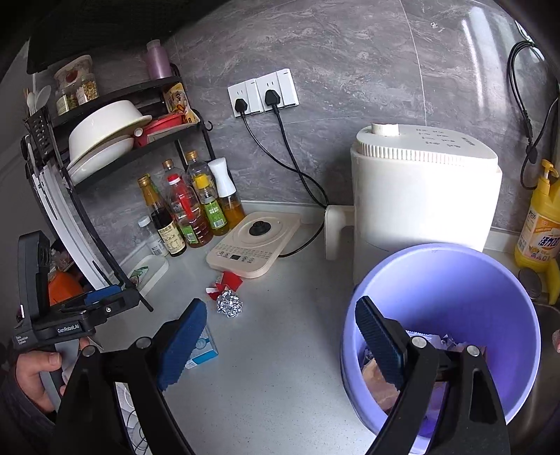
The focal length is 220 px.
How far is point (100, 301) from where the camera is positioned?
14.5 centimetres

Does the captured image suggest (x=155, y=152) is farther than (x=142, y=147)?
Yes

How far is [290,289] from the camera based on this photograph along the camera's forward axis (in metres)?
0.404

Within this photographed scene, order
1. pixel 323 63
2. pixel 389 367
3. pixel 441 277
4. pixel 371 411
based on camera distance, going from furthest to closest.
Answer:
pixel 323 63
pixel 441 277
pixel 371 411
pixel 389 367

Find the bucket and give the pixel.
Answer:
(381,389)

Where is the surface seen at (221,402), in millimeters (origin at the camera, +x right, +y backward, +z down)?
(-86, -242, 240)

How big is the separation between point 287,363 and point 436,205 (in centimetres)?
28.5

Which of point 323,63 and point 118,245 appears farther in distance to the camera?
point 118,245

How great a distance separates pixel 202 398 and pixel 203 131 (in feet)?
2.055

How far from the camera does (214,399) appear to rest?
248 millimetres

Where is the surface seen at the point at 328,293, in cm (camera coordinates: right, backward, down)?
(8.8, -37.5, 9.6)

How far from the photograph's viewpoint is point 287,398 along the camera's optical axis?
0.779ft

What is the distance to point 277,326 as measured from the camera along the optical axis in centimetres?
34.2

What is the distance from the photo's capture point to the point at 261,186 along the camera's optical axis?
1.938 feet

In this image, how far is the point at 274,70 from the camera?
1.189 ft

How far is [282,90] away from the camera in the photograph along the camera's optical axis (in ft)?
1.242

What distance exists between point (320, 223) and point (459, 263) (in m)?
0.389

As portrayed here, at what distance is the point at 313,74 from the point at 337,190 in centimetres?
27.2
